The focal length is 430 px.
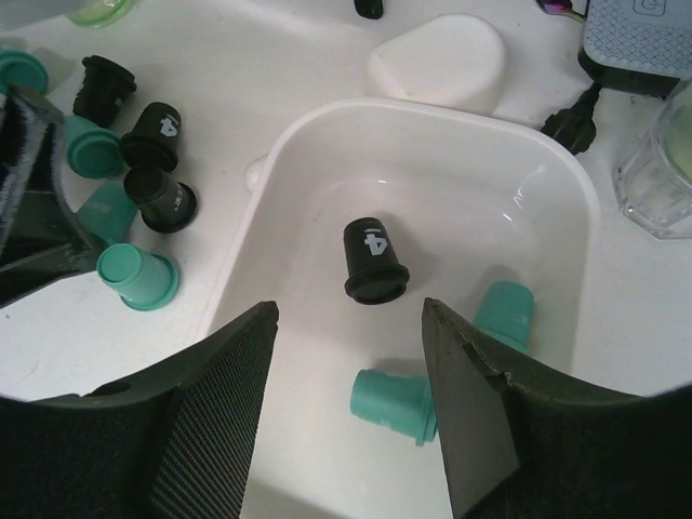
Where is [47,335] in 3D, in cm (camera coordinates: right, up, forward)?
(-19.2, -4.7, 26.7)

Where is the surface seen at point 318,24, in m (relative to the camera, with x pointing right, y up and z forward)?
(-0.024, 0.184, 0.326)

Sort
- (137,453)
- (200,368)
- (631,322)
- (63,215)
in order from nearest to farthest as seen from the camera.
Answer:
1. (137,453)
2. (200,368)
3. (63,215)
4. (631,322)

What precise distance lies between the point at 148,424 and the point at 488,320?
18.9 cm

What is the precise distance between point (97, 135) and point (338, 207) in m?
0.17

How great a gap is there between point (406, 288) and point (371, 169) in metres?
0.08

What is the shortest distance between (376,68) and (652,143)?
158mm

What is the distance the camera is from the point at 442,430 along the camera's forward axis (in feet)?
0.39

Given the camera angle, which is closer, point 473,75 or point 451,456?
point 451,456

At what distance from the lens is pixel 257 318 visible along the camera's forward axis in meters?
0.13

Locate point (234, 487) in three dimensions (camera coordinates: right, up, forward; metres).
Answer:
(-0.027, -0.054, 0.101)

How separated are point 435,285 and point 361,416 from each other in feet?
0.28

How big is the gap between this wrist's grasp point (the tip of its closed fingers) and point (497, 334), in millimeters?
104

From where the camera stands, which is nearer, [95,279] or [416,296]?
[416,296]

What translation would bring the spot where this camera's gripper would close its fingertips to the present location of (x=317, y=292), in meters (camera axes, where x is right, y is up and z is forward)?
(-0.014, -0.001, 0.110)

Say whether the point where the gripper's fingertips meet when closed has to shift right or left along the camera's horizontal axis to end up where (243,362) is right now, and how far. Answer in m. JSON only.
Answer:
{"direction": "left", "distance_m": 0.022}

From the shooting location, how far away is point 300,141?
9.03 inches

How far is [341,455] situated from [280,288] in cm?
10.1

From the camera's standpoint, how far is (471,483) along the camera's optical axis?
0.09 meters

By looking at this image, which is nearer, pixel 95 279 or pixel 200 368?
pixel 200 368

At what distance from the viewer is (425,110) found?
0.730 feet

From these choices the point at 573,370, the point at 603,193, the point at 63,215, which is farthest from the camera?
the point at 603,193

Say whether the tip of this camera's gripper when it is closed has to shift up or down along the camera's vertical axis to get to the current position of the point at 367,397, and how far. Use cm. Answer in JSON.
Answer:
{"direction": "down", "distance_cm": 5.1}

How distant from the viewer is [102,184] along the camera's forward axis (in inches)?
11.76

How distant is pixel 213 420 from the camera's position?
0.284ft

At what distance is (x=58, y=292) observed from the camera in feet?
0.90

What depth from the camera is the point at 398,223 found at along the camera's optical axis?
26.7cm
